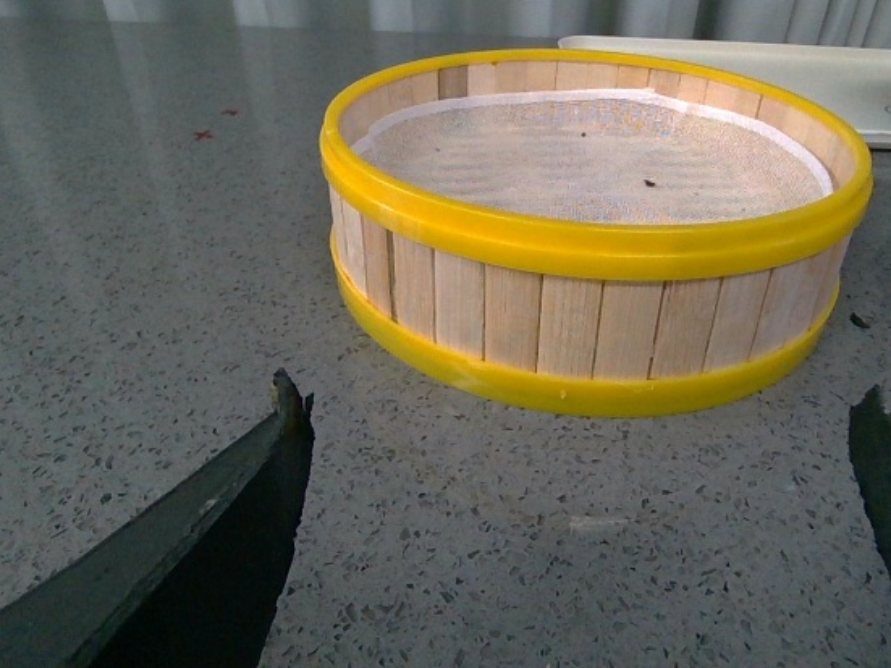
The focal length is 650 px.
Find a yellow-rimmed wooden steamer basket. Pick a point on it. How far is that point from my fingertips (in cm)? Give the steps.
Where the fingertips would meet: pixel (573, 425), depth ~ 10.2 cm
Yellow-rimmed wooden steamer basket: pixel (526, 311), depth ~ 19.3 cm
Forward = object depth - fingertip depth = 19.3 - 10.2 = 9.1 cm
Right of the fingertips ~ -0.6 cm
Down from the fingertips ~ -1.5 cm
Straight-line distance = sqrt(forward**2 + right**2 + down**2) = sqrt(9.1**2 + (-0.6)**2 + (-1.5)**2) = 9.2 cm
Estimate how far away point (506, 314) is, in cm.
19.5
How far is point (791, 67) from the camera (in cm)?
64.6
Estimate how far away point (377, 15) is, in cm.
70.7
